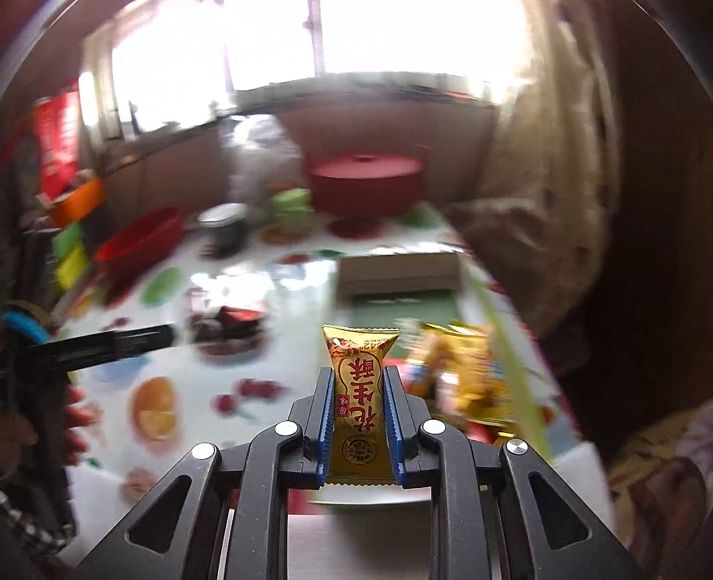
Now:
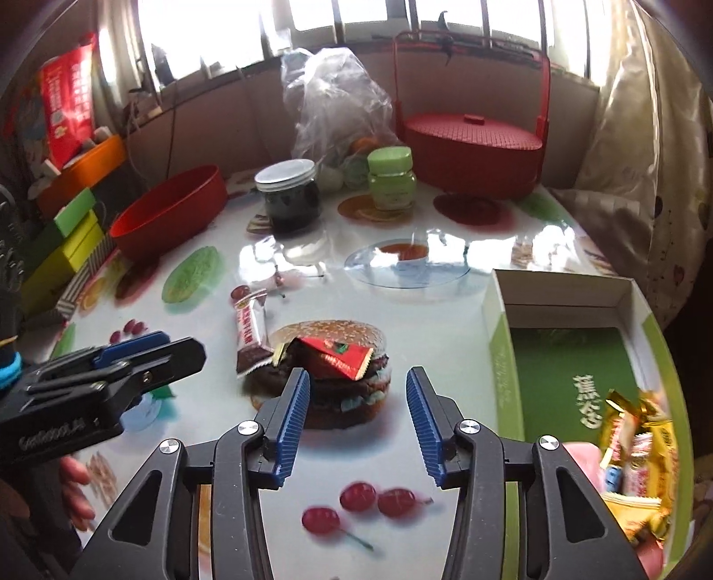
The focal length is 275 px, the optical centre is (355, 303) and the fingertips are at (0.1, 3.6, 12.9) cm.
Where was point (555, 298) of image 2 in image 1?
[392, 273]
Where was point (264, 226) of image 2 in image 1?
[209, 252]
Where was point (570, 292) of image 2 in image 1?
[405, 268]
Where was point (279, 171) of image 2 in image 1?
[218, 213]
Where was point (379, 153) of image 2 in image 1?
[286, 194]
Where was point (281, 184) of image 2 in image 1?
[219, 222]
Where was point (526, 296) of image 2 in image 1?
[366, 274]
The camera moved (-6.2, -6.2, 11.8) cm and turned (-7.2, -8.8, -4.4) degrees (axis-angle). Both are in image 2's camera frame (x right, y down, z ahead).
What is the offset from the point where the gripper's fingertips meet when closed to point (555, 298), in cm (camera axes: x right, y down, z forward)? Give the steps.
Same point in image 1: (392, 273)
Lens distortion: too large to triangulate
Depth ≈ 17.2 cm
Right of the camera ≈ 15.5 cm
Down from the camera ≈ -0.4 cm
From the fingertips = (right, down, depth) - fingertips = (15.5, -0.4, 17.2) - (0.1, 3.6, 12.9) = (15.4, -4.0, 4.3) cm
If I closed now, would that point be between the fingertips? no
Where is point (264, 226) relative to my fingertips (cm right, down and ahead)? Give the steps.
Same point in image 1: (209, 252)
Lens distortion: too large to triangulate
Depth ≈ 31.1 cm
Right of the camera ≈ -11.0 cm
Down from the camera ≈ -9.4 cm
From the fingertips = (right, down, depth) - fingertips = (-11.0, -9.4, 31.1) - (0.1, 3.6, 12.9) = (-11.1, -13.0, 18.2) cm
If I closed now, would that point be between the fingertips? no
